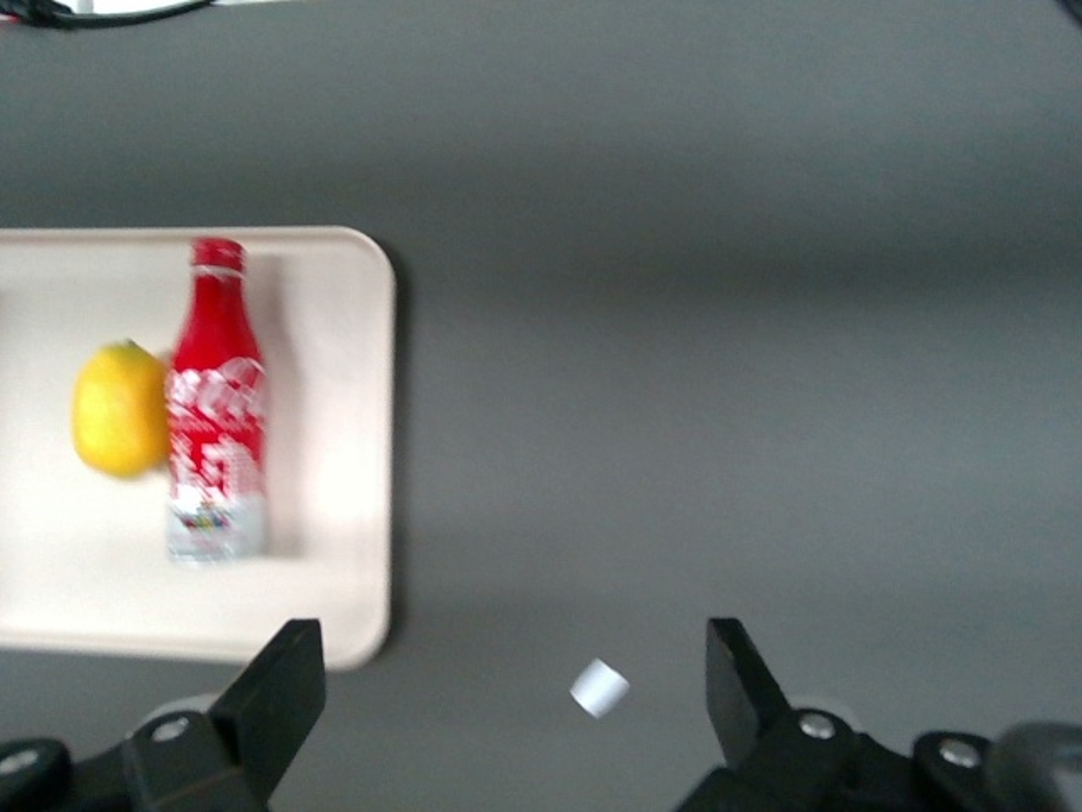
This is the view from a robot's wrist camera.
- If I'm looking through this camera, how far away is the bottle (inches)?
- 14.4 inches.
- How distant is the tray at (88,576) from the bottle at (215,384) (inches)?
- 6.8 inches.
